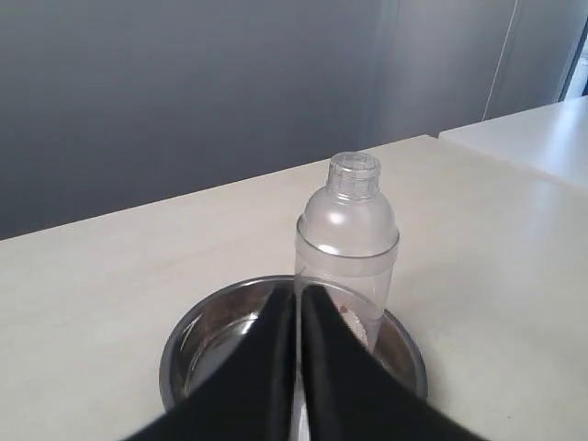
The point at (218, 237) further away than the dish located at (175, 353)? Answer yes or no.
yes
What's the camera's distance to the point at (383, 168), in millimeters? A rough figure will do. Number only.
883
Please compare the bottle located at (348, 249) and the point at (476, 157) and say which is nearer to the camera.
bottle located at (348, 249)
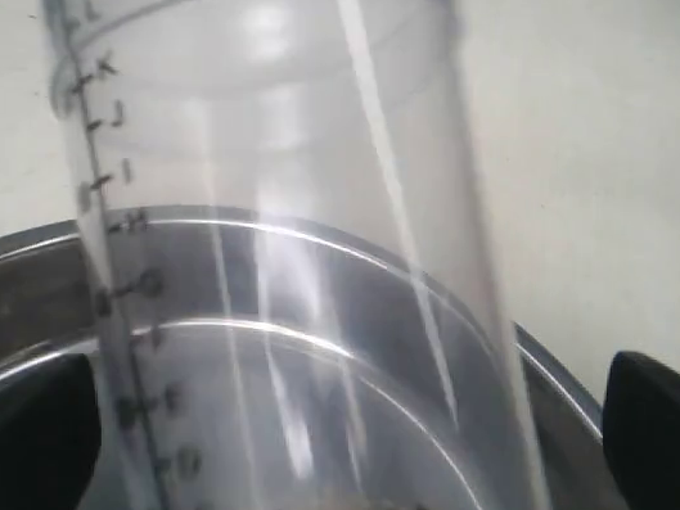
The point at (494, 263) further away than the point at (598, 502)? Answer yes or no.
yes
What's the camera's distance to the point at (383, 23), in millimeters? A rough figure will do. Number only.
419
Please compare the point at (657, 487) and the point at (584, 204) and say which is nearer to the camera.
point at (657, 487)
